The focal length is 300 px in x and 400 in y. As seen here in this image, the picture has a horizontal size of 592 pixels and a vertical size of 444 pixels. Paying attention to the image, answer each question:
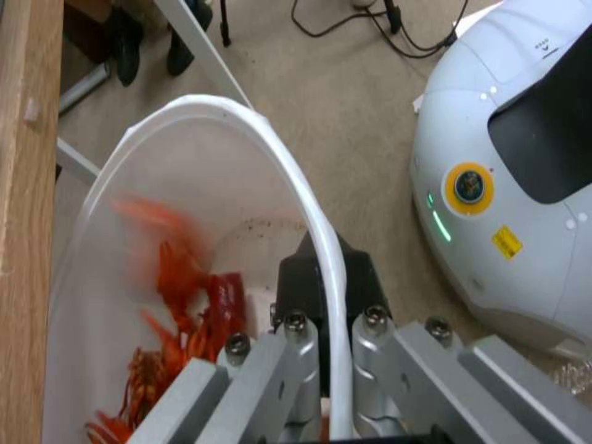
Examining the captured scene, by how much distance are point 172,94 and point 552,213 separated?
1.386 m

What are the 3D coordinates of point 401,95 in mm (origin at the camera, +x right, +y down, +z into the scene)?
(347, -314, 987)

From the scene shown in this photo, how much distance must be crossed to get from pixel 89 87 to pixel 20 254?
1814mm

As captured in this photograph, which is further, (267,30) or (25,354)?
(267,30)

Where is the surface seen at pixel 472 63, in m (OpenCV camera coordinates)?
(0.387, -0.261, 0.652)

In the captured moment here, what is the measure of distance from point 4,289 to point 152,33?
5.662 feet

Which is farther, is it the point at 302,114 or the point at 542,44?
the point at 302,114

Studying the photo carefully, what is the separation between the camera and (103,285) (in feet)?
0.795

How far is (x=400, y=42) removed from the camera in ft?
3.440

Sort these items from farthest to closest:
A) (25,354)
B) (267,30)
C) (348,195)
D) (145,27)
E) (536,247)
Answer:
(145,27) > (267,30) > (348,195) > (536,247) > (25,354)

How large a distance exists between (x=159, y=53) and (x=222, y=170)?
1.516 metres

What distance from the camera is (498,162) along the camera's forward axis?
576mm

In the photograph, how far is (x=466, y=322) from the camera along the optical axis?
0.747 m

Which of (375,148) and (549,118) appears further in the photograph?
(375,148)

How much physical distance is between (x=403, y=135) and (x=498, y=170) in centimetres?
39.7

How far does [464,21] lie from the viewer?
3.100 feet

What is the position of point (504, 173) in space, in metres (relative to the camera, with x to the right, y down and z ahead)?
(0.397, -0.069, 0.567)

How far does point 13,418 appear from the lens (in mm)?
109

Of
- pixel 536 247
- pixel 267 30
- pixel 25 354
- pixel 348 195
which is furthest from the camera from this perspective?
pixel 267 30

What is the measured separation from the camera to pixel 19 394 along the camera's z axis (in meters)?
0.112

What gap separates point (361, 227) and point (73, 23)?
1.548m

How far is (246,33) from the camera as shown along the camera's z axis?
131.2 cm

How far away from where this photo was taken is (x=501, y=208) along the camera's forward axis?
55.5cm
